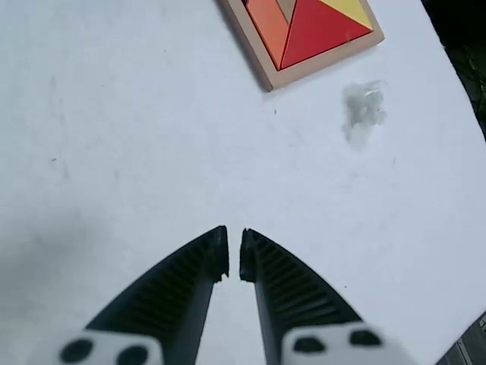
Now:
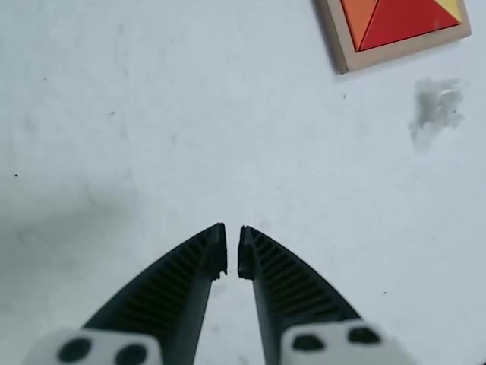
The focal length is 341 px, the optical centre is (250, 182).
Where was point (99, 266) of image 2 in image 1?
[58, 304]
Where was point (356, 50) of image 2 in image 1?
[277, 69]
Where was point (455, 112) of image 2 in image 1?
[379, 110]
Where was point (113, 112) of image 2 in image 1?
[54, 159]
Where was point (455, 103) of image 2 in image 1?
[377, 103]
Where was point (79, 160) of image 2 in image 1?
[26, 206]
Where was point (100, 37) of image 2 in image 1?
[34, 92]
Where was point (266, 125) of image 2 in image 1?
[204, 147]
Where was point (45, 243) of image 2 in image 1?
[2, 289]
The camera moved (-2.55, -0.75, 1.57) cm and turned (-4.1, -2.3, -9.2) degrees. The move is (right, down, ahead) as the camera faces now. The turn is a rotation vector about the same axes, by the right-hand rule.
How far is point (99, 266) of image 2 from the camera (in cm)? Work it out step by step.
Match in image 1: (58, 304)
Lens distortion: small
Without the rotation = (58, 304) rotated by (4.1, 2.3, 9.2) degrees = (65, 245)
Shift in x = 65 - 99 = -34 px
Pixels from centre = 65 - 250 = -185 px
Depth = (focal length * move right - pixels from centre * move ahead) / shift = (341 * (-2.55) - (-185) * 1.57) / (-34) = (-869.55 - (-290.45)) / (-34) = -579.1 / (-34) = 17.0 cm
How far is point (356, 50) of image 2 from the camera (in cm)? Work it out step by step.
Match in image 1: (277, 69)
Lens distortion: small
Without the rotation = (277, 69) rotated by (4.1, 2.3, 9.2) degrees = (312, 48)
Shift in x = 312 - 356 = -44 px
Pixels from centre = 312 - 250 = 62 px
Depth = (focal length * move right - pixels from centre * move ahead) / shift = (341 * (-2.55) - 62 * 1.57) / (-44) = (-869.55 - 97.34) / (-44) = -966.89 / (-44) = 22.0 cm
